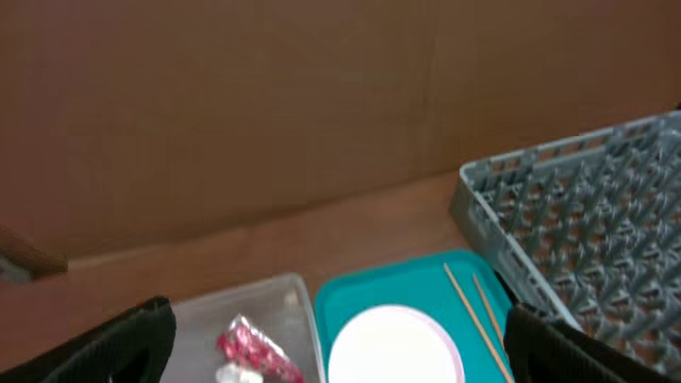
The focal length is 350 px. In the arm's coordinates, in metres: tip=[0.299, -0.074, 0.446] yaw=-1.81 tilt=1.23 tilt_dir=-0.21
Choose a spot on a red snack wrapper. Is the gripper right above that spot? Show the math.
Red snack wrapper: pixel (249, 349)
Going straight down, the gripper lands: below the image
Gap right in the image ≈ -0.155 m
Gap up in the image ≈ 0.133 m
Image right, in the arm's axes = (cos(yaw), sin(yaw)) = (cos(-1.81), sin(-1.81)) = (-0.237, -0.972)
Image up, in the arm's axes = (-sin(yaw), cos(yaw)) = (0.972, -0.237)
Move = gap right · image right + gap up · image up = -0.155 · (-0.237, -0.972) + 0.133 · (0.972, -0.237) = (0.166, 0.119) m
Goal = tip + move = (0.299, -0.074) + (0.166, 0.119) = (0.465, 0.045) m
Length of the move = √(0.166² + 0.119²) = 0.204 m
Lined up (within 0.02 m)? 0.204 ≥ 0.02, so no
